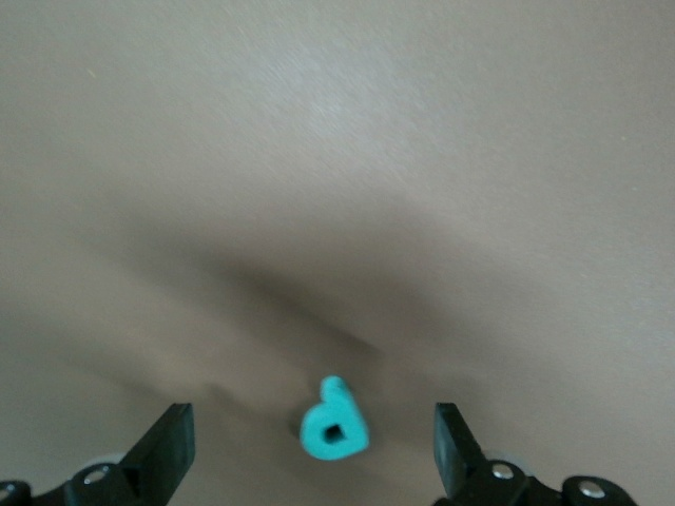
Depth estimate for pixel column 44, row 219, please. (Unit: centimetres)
15.9 cm
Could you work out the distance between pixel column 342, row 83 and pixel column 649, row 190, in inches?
4.9 in
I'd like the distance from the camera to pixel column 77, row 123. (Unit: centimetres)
15.3 cm
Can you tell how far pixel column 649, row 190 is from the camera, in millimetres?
157 mm
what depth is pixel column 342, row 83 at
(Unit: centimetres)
15.0 cm
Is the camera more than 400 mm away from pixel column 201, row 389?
No
